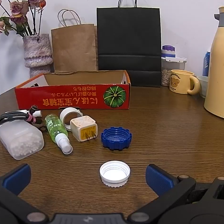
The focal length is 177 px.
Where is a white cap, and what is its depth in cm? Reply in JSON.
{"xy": [114, 174], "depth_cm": 22.8}
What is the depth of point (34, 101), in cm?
48.8
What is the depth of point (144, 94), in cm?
57.8
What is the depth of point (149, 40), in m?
0.599
